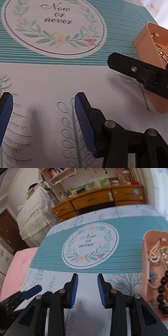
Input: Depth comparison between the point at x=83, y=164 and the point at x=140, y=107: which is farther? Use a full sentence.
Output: In this photo, of the point at x=83, y=164 and the point at x=140, y=107, the more distant one is the point at x=140, y=107.
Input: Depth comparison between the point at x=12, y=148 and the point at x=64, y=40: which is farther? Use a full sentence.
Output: In this photo, of the point at x=12, y=148 and the point at x=64, y=40, the more distant one is the point at x=64, y=40.
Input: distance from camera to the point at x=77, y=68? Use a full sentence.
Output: The distance from the camera to the point at x=77, y=68 is 8.5 inches.
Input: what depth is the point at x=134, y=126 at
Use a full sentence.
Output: Measured from the camera, the point at x=134, y=126 is 8.2 inches away.
